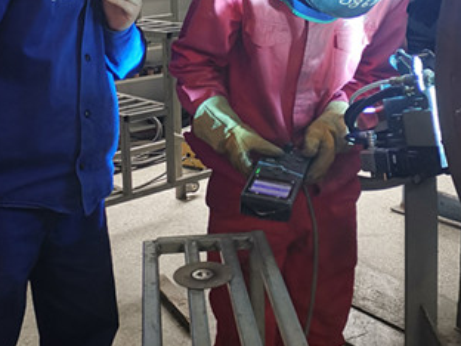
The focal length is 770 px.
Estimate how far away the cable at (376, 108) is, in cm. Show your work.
Endpoints: (344, 121), (418, 94)
True size ≈ 15.5 cm
Apparent size = √((418 - 344)² + (121 - 94)²) = 79 px
Distance from the camera = focal length × true size / apparent size = 770 × 15.5 / 79 = 151.1 cm
